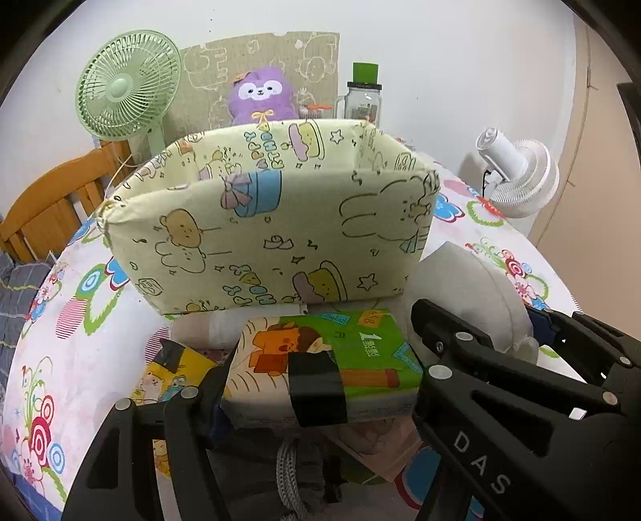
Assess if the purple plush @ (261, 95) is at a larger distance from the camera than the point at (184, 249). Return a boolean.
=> true
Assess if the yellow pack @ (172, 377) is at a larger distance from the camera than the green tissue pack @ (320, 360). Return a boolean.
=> true
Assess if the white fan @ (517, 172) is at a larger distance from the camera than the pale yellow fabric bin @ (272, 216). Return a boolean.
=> true
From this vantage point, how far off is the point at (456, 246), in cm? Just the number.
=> 11.9
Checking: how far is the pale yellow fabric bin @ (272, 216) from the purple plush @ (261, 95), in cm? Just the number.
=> 43.5
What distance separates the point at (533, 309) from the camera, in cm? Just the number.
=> 9.7
